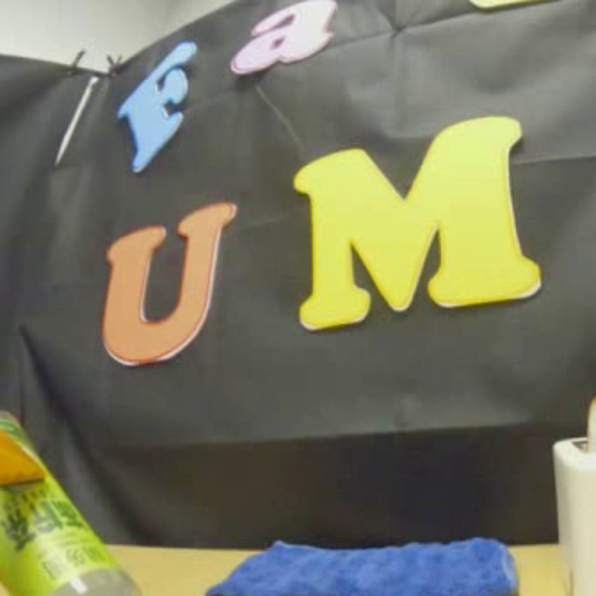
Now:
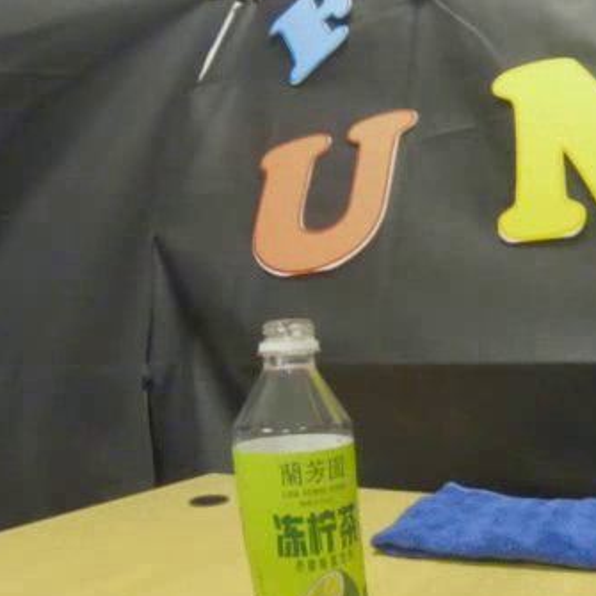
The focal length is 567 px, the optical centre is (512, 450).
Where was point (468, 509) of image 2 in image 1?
[285, 563]
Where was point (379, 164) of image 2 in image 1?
[205, 256]
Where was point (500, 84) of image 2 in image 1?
[301, 178]
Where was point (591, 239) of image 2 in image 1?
[375, 322]
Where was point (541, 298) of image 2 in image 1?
[337, 377]
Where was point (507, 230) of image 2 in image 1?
[308, 318]
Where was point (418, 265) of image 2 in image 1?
[238, 352]
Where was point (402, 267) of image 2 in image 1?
[225, 354]
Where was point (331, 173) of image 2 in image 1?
[165, 265]
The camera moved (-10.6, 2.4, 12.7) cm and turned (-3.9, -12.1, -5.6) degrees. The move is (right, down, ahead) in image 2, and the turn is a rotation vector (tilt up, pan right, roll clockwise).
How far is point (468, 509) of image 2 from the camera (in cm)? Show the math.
Match in image 1: (285, 563)
Lens distortion: too large to triangulate
Depth ≈ 58.9 cm
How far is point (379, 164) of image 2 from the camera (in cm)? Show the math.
Match in image 1: (205, 256)
Lens distortion: too large to triangulate
Depth ≈ 74.5 cm
